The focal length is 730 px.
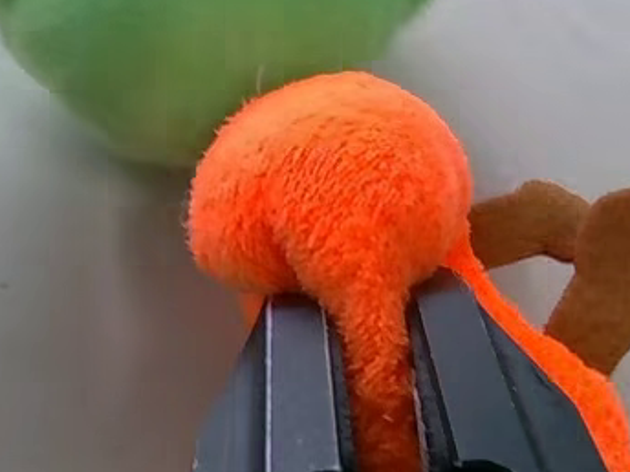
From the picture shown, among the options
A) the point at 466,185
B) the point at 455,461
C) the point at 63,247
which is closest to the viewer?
the point at 455,461

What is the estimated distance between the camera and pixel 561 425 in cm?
6.6

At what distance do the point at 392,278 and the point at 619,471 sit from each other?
3.4 centimetres

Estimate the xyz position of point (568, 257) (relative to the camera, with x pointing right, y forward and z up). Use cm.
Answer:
(4.3, 12.6, -0.4)

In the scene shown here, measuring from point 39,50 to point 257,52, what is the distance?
0.118ft

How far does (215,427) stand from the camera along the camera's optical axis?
67mm

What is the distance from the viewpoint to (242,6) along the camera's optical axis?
11.3 cm

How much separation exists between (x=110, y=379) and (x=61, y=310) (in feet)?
0.052

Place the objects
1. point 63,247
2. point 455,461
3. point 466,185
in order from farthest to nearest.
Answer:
point 63,247 > point 466,185 > point 455,461

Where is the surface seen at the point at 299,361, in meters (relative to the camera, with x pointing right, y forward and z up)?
(-0.002, 0.072, -0.013)

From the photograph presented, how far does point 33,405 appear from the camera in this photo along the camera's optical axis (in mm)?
117

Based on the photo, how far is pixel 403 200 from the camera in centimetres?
8.2

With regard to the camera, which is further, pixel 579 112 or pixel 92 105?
pixel 579 112

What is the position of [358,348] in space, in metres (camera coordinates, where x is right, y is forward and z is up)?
(0.004, 0.075, -0.012)

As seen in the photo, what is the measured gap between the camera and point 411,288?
8.2cm

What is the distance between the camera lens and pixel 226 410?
69 mm

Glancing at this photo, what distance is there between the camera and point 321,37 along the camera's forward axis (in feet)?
0.392

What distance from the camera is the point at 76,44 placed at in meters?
0.113

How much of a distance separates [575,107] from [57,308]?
0.419 feet

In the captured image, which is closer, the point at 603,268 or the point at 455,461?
the point at 455,461

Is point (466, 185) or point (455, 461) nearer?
point (455, 461)

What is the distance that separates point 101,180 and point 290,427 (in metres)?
0.087
